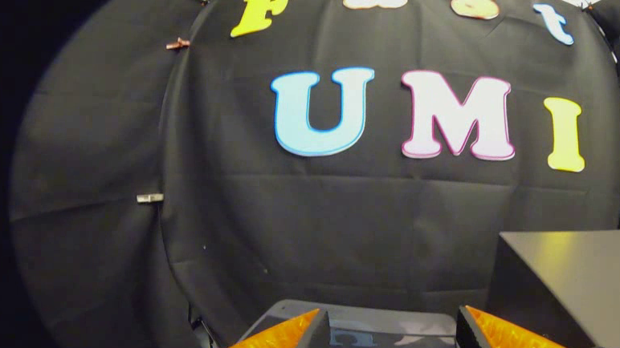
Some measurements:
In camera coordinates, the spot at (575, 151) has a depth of 51.7cm.
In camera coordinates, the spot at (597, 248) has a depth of 14.6cm.
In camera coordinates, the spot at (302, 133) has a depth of 77.7cm.
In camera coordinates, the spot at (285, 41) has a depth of 83.2cm.
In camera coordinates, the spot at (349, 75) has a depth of 75.1cm.
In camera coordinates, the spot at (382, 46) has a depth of 73.3cm.
